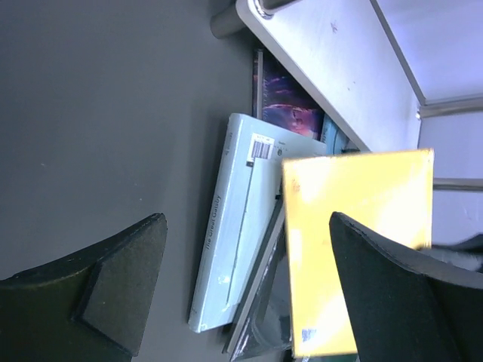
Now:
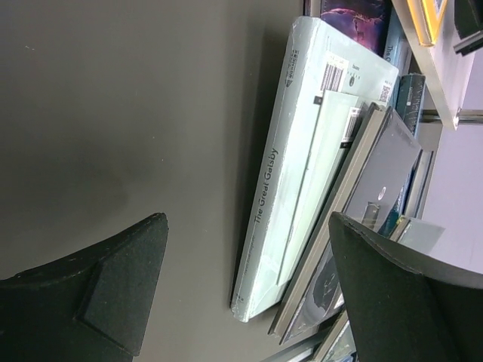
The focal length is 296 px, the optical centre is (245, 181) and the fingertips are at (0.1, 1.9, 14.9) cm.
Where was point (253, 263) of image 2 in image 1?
[205, 281]
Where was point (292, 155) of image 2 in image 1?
[232, 201]
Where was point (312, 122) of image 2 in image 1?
[246, 178]
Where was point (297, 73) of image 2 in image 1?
[232, 146]
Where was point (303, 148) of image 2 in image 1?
[241, 196]
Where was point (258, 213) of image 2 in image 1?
[208, 242]
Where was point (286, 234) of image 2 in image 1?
[232, 261]
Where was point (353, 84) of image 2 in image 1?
[281, 154]
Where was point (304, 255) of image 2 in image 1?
[250, 281]
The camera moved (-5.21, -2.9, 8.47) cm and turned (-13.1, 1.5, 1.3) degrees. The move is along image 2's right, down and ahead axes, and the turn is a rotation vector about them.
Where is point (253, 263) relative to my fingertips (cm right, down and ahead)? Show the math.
In image 1: (205, 281)
Lens distortion: small
With the camera's turn undone = (205, 281) rotated by (13.1, -1.5, -1.3) degrees = (201, 211)
Shift in x = 201 - 253 = -52 px
Pixels from centre = 201 - 245 = -44 px
Depth = (focal length · move right - pixels from centre · move ahead) / shift = (296 · (-5.21) - (-44) · 8.47) / (-52) = (-1542.16 - (-372.68)) / (-52) = -1169.48 / (-52) = 22.5 cm
Right of the camera = (x - centre x) · depth / focal length = (253 - 245) · 22.5 / 296 = 0.6 cm
Down from the camera = (y - centre y) · depth / focal length = (263 - 181) · 22.5 / 296 = 6.2 cm
From the fingertips = (right, down, depth) - fingertips = (0.6, 6.2, 22.5) - (0.1, 1.9, 14.9) = (0.5, 4.3, 7.6) cm
Would the fingertips close on that exact spot? no
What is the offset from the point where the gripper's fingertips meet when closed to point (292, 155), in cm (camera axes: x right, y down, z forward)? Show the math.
In image 1: (232, 201)
Lens distortion: small
With the camera's turn undone = (232, 201) rotated by (13.1, -1.5, -1.3) degrees = (224, 133)
Shift in x = 224 - 292 = -68 px
Pixels from centre = 224 - 245 = -21 px
Depth = (focal length · move right - pixels from centre · move ahead) / shift = (296 · (-5.21) - (-21) · 8.47) / (-68) = (-1542.16 - (-177.87)) / (-68) = -1364.29 / (-68) = 20.1 cm
Right of the camera = (x - centre x) · depth / focal length = (292 - 245) · 20.1 / 296 = 3.2 cm
Down from the camera = (y - centre y) · depth / focal length = (155 - 181) · 20.1 / 296 = -1.8 cm
From the fingertips = (right, down, depth) - fingertips = (3.2, -1.8, 20.1) - (0.1, 1.9, 14.9) = (3.1, -3.7, 5.2) cm
Would the fingertips close on that exact spot? no
